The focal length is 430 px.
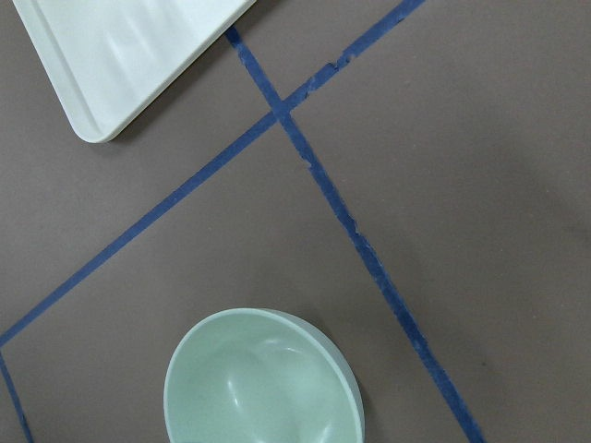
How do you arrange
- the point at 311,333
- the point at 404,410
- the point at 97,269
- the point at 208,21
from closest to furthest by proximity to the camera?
the point at 311,333, the point at 404,410, the point at 208,21, the point at 97,269

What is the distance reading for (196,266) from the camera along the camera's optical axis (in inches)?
13.44

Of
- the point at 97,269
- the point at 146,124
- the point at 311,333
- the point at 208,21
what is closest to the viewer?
the point at 311,333

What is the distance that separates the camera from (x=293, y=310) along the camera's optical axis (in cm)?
30.7

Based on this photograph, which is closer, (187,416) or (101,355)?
(187,416)

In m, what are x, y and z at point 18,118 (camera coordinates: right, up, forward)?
(-0.278, 0.102, 0.426)

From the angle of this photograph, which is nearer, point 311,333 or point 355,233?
point 311,333

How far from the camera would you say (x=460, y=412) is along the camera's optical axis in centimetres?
26.2

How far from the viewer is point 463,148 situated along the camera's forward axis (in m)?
0.259

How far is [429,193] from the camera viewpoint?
268 mm

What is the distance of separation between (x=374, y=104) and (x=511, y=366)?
0.595ft

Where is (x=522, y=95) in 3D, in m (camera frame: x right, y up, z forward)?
(0.130, 0.072, 0.246)

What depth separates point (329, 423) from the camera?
28.6 centimetres

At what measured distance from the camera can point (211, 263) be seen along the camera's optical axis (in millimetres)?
335

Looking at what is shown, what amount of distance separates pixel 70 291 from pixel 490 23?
404 millimetres

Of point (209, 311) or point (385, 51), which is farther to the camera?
point (209, 311)

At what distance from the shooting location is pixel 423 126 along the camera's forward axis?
269 millimetres

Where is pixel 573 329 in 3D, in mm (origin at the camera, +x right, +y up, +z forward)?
(155, -61, 237)

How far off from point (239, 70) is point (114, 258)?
0.197 meters

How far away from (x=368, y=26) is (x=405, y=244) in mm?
145

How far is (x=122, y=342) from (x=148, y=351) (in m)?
0.030

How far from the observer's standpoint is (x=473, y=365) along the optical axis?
259 mm

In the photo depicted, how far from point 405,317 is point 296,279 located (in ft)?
0.260
